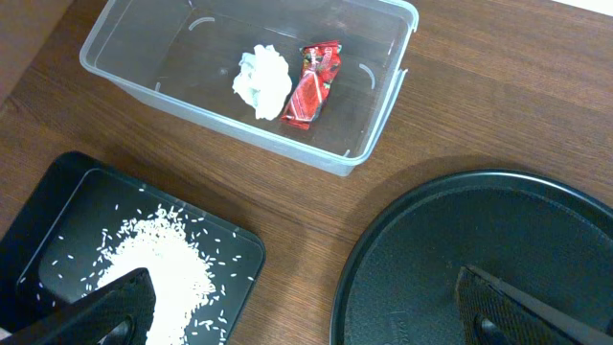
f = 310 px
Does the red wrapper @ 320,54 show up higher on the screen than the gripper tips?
Yep.

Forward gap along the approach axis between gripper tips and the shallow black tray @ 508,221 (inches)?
Something like 8.7 in.

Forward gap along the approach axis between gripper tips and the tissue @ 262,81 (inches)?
Something like 12.1 in.

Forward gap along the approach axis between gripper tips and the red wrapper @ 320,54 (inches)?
Something like 13.6 in.

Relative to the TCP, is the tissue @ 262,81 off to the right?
nope

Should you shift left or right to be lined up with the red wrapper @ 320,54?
The red wrapper @ 320,54? right.

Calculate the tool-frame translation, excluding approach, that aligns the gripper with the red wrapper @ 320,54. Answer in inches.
You'd move 0.7 in right and 1.4 in up.

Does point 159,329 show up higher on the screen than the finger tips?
Nope.

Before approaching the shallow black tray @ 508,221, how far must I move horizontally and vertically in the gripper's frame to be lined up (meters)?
You'd move 0.229 m right and 0.132 m down.

